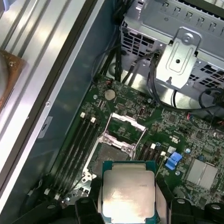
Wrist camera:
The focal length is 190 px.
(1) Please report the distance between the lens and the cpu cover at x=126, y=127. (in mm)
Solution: Approx. 340 mm
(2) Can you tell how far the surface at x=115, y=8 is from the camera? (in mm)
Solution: Approx. 279 mm
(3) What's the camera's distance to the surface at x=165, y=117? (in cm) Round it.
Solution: Approx. 34 cm
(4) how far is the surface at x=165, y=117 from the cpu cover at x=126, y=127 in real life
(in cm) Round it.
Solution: Approx. 8 cm
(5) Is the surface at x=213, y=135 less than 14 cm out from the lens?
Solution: No
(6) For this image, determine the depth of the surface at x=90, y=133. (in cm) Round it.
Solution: Approx. 34 cm
